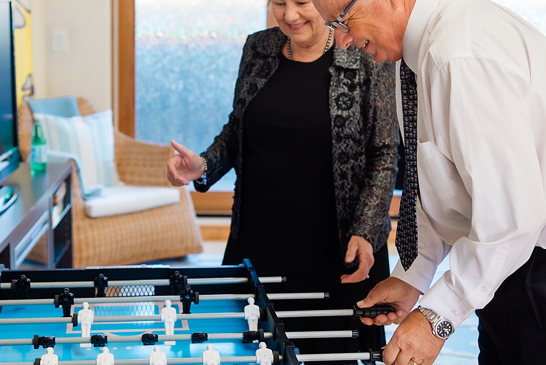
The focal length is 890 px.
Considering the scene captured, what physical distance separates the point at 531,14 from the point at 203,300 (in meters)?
4.07

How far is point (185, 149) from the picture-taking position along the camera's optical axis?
2.43 metres

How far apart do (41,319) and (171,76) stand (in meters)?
3.75

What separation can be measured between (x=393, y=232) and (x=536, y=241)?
12.6ft

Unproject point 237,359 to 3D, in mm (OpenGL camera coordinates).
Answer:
(-68, -326, -1664)

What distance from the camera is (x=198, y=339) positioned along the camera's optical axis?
5.68ft

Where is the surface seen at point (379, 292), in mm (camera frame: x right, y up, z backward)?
(218, -228, -1904)

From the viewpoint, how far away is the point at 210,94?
5.45 meters

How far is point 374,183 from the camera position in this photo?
2336mm

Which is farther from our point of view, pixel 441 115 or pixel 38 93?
pixel 38 93

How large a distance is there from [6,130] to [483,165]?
8.16 feet

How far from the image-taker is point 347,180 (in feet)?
7.64

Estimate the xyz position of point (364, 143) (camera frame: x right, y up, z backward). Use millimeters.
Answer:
(234, 102, -2346)

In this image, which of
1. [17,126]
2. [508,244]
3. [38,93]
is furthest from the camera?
[38,93]

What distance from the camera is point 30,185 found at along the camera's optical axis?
11.7 feet

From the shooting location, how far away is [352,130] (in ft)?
7.58

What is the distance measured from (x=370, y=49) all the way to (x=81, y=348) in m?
0.80

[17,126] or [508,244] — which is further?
[17,126]

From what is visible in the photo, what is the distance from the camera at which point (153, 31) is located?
5.36m

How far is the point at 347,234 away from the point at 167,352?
781mm

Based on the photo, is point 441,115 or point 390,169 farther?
point 390,169

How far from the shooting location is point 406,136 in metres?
1.83

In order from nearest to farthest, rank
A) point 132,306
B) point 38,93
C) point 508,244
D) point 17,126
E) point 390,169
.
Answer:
point 508,244, point 132,306, point 390,169, point 17,126, point 38,93
